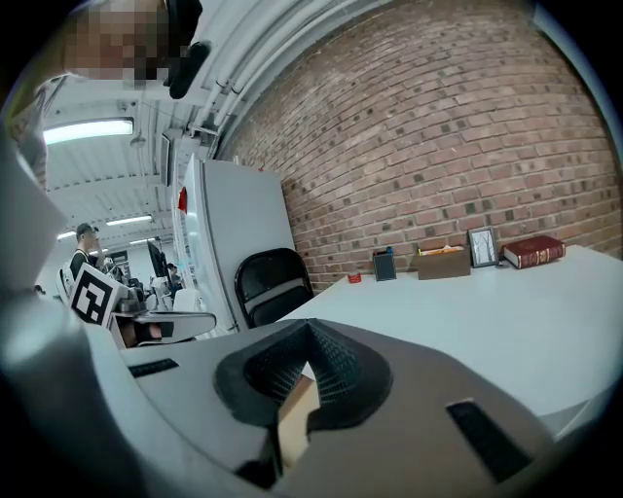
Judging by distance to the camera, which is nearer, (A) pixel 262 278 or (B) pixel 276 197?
(A) pixel 262 278

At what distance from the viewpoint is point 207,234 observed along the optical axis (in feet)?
1.905

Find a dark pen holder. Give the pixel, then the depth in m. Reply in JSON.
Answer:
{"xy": [384, 263], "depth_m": 0.596}

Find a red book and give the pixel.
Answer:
(533, 253)

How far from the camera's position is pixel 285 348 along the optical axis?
0.078m

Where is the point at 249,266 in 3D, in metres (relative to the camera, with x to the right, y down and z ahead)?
(-0.286, 0.099, 0.670)

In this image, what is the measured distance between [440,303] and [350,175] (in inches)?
27.29

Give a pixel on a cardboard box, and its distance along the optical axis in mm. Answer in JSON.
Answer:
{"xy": [443, 261], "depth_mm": 428}

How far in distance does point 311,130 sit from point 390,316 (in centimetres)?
107.2

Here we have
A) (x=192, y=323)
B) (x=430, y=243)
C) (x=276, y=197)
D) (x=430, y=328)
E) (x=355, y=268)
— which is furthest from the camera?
(x=276, y=197)

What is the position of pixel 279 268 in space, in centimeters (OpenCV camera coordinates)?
(-16.1, 12.4, 78.5)

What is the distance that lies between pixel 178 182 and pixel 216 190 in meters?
0.800

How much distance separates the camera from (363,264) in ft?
2.533

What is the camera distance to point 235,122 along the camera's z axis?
1.411 m

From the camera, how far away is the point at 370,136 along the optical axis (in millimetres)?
614

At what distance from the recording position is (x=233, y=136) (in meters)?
1.500

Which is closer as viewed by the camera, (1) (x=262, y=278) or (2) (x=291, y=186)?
(1) (x=262, y=278)

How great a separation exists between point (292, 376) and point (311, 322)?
0.042 m

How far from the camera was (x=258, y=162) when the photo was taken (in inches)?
48.13

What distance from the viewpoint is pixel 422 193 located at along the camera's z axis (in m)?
0.530
